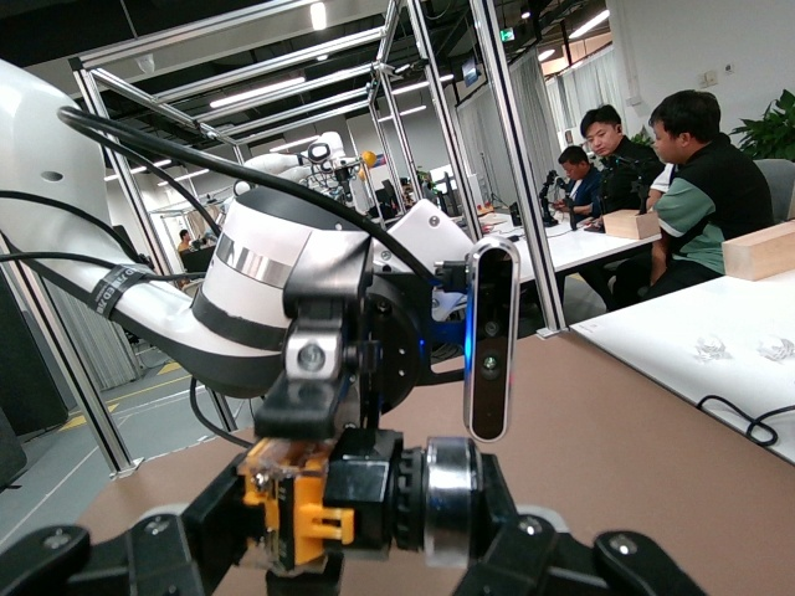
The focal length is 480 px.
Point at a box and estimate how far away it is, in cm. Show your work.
Pixel: (758, 255)
Edge pixels: (755, 233), (768, 275)
Apparent span = sqrt((768 - 755)^2 + (275 - 233)^2) = 44 px
Real span: about 11.4 cm
Depth = focal length * real span / apparent span = 480 * 11.4 / 44 = 124.4 cm
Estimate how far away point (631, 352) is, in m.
1.02
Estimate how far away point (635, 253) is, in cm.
192.7
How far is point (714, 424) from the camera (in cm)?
72.6
